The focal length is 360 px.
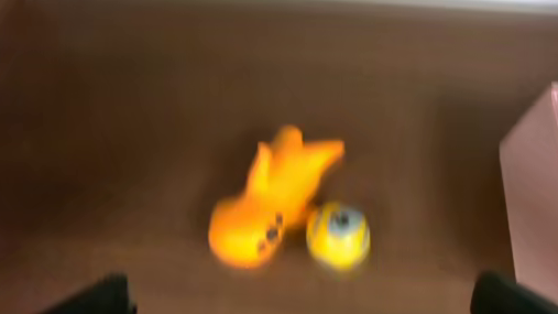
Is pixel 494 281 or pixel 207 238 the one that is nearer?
pixel 494 281

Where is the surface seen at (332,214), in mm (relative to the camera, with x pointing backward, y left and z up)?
(-316, -49, -51)

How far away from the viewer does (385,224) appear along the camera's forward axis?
1.184ft

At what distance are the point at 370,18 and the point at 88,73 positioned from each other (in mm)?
410

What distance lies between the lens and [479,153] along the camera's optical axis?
395 millimetres

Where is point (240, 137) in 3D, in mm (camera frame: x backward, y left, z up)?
(-433, 45, 24)

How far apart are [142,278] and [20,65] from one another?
0.38m

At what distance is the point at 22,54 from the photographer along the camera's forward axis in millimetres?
539

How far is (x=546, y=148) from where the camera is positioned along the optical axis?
303 millimetres

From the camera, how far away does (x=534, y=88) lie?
0.44 metres

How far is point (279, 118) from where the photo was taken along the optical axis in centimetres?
44.4

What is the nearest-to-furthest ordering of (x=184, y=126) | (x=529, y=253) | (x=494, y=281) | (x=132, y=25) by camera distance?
1. (x=494, y=281)
2. (x=529, y=253)
3. (x=184, y=126)
4. (x=132, y=25)

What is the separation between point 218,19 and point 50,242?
0.37m

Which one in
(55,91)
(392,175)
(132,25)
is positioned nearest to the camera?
(392,175)

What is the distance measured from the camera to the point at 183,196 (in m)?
0.40

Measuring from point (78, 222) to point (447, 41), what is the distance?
0.52 meters

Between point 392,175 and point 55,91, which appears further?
point 55,91

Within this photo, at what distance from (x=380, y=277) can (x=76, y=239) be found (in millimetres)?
310

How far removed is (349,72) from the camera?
47.6cm

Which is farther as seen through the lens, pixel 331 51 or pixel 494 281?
pixel 331 51

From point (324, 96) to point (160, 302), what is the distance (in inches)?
11.68

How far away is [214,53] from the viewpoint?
1.684ft

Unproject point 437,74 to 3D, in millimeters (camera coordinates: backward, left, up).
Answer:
(-464, -212, 111)
